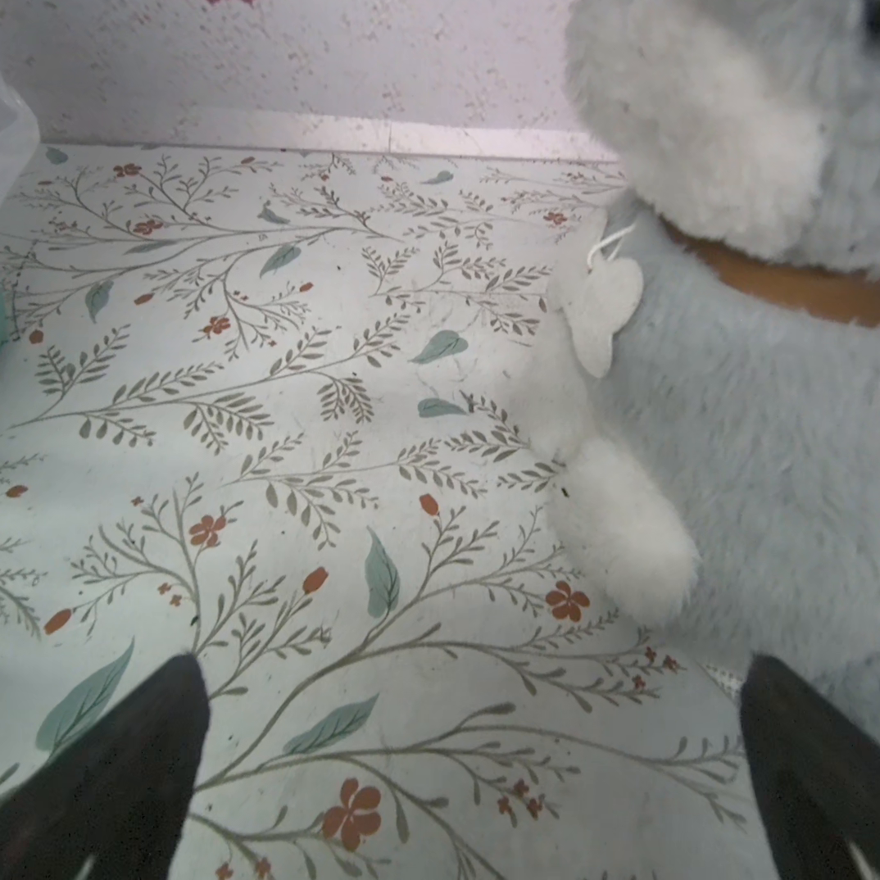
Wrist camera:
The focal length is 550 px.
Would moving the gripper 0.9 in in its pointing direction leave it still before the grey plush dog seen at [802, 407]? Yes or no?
yes
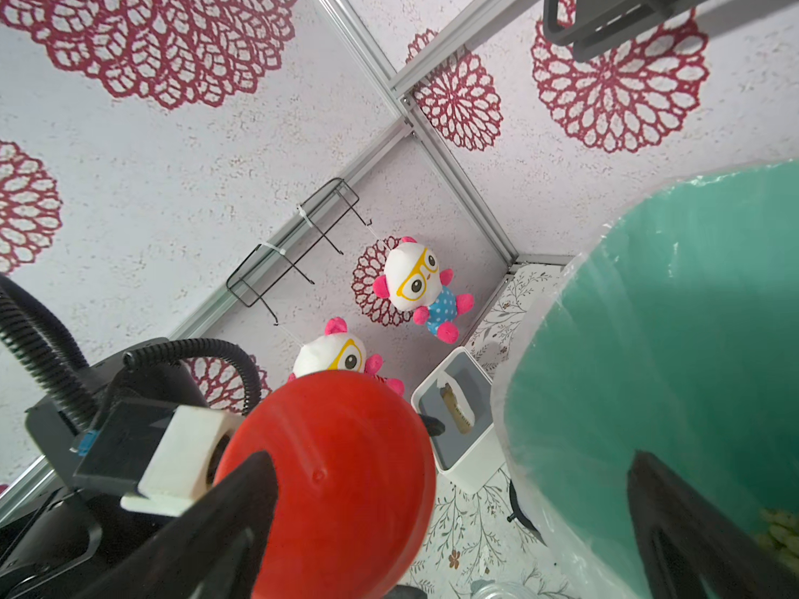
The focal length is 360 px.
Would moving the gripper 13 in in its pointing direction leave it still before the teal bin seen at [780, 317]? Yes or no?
no
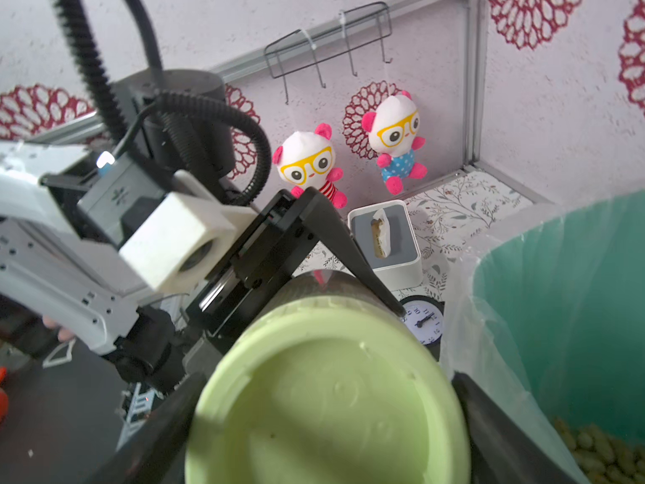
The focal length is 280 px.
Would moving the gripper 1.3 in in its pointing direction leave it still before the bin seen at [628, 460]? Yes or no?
yes
